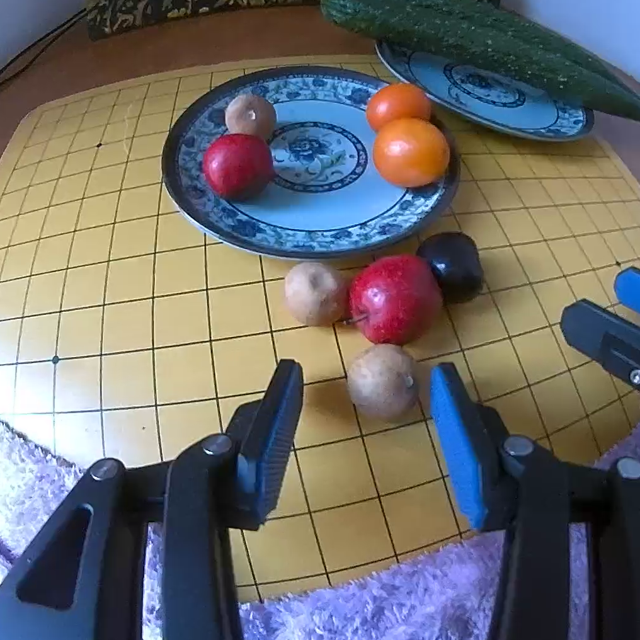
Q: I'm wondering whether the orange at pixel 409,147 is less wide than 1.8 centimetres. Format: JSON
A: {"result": false}
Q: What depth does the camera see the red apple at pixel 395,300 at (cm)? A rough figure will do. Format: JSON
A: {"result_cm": 12}
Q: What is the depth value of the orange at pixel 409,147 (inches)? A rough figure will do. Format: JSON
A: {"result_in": 6}
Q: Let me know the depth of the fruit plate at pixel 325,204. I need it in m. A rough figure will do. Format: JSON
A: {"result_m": 0.17}
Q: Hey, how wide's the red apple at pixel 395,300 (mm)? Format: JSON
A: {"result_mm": 31}
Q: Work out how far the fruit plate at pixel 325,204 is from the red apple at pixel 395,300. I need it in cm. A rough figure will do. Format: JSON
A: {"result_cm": 7}
